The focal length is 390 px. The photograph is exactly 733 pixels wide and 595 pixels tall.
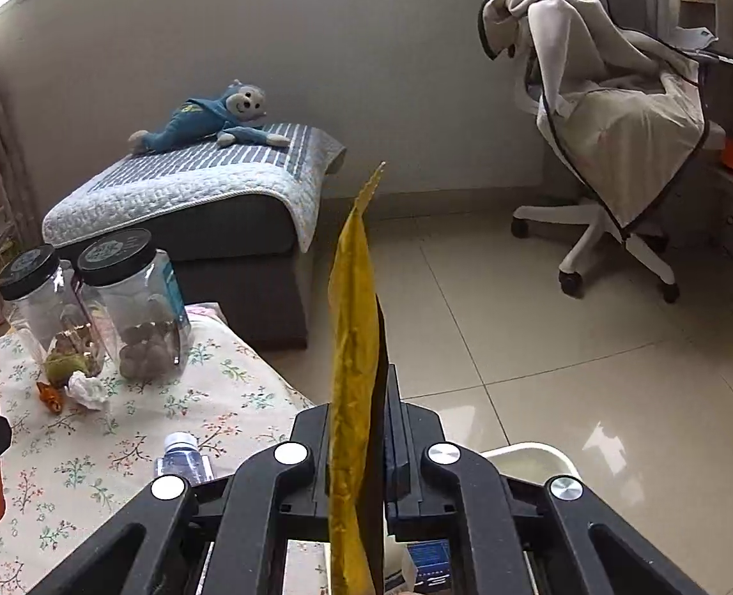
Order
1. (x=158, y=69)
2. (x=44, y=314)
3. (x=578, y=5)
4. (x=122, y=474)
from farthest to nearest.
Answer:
(x=158, y=69)
(x=578, y=5)
(x=44, y=314)
(x=122, y=474)

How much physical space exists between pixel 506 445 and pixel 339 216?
0.927 m

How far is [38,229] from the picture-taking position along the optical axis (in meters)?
1.111

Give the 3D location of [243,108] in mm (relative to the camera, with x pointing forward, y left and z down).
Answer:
(841, 297, -451)

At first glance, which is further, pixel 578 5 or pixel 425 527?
pixel 578 5

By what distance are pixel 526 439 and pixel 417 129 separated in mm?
966

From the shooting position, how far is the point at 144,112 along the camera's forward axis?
3.324ft

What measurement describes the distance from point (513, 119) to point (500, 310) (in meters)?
0.712

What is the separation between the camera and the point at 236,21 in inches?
35.63

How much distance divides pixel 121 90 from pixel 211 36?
1.125ft

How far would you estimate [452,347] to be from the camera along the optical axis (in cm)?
81.9

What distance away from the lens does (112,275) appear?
335mm

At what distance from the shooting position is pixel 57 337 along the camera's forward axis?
0.367 metres

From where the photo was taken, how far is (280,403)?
1.310 ft

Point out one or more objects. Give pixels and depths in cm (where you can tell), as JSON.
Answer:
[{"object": "clear plastic bottle", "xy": [184, 461]}, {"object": "yellow snack wrapper", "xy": [351, 350], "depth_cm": 7.4}]

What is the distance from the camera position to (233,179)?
0.612 meters

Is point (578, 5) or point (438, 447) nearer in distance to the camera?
point (438, 447)

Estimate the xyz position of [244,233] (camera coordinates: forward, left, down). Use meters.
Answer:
(0.638, 0.206, -0.107)
